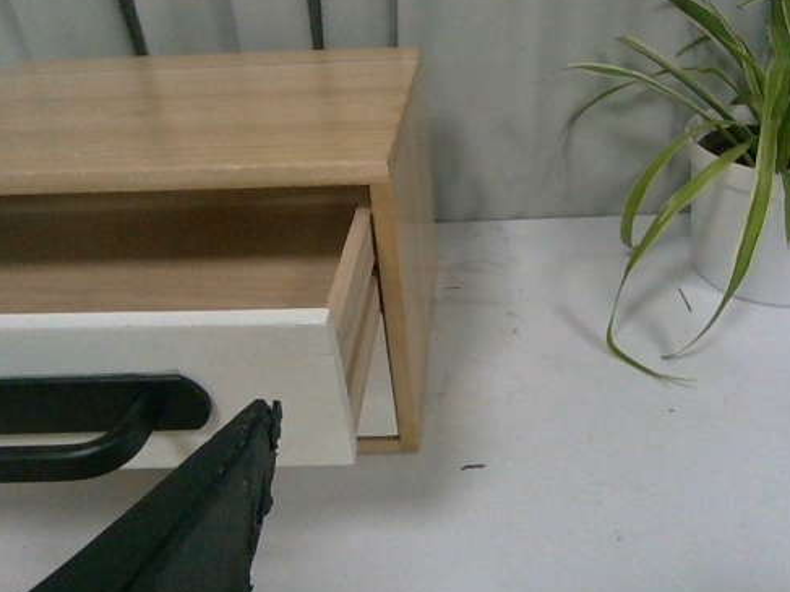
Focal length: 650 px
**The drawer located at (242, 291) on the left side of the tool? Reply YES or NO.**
YES

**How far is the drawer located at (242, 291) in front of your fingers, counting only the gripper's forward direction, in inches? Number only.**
9.4

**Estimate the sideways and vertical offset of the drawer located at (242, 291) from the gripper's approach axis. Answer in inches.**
5.4 left; 5.3 down

